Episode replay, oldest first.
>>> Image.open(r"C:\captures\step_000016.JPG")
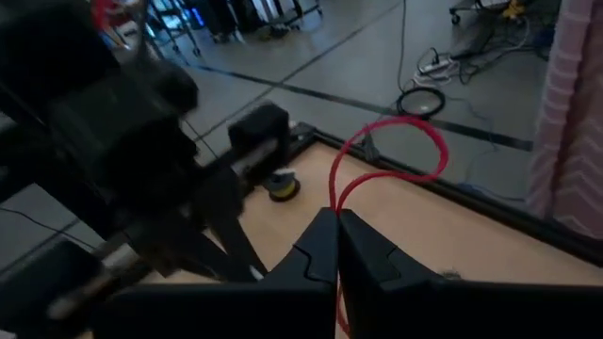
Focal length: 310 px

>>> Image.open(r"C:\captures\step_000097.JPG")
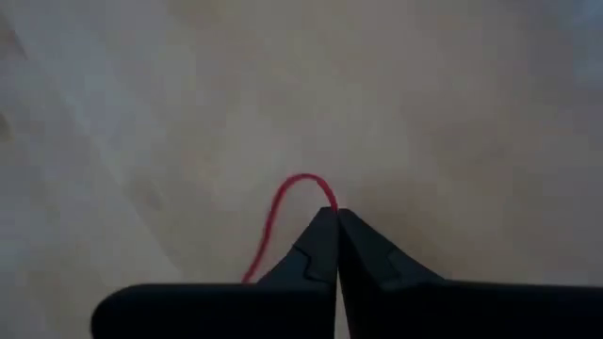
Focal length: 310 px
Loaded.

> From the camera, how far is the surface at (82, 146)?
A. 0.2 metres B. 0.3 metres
A
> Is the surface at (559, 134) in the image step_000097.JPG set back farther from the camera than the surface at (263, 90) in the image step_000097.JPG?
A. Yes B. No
B
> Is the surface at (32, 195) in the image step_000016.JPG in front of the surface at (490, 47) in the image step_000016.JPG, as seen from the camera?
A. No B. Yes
A
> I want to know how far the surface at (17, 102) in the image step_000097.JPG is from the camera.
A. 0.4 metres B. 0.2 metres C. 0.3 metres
B
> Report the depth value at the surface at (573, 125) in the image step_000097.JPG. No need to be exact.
0.1 metres
